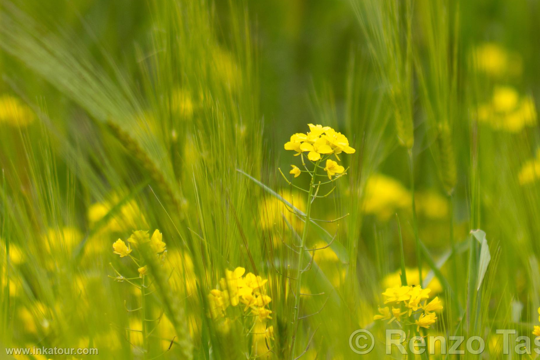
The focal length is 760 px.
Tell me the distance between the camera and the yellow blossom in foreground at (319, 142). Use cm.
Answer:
about 44.8cm
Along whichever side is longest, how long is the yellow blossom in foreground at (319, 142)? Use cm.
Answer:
about 4.2cm
